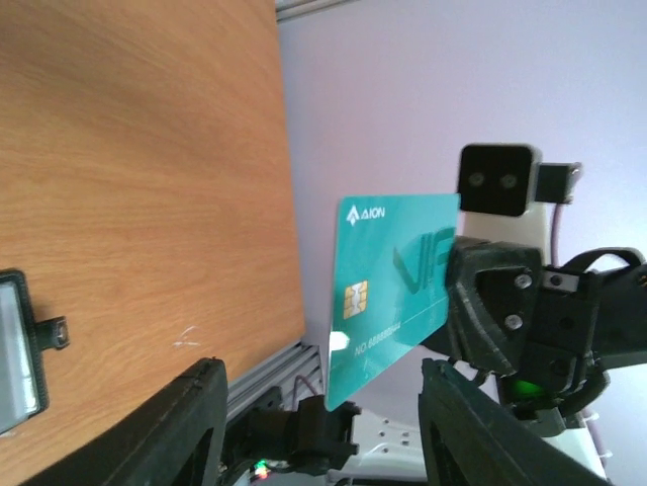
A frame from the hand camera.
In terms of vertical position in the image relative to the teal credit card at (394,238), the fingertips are further down.
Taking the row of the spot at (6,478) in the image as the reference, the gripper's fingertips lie above it.
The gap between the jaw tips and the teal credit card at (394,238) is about 4.4 centimeters.
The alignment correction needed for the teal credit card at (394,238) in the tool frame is 2.0 centimeters right and 2.3 centimeters up.
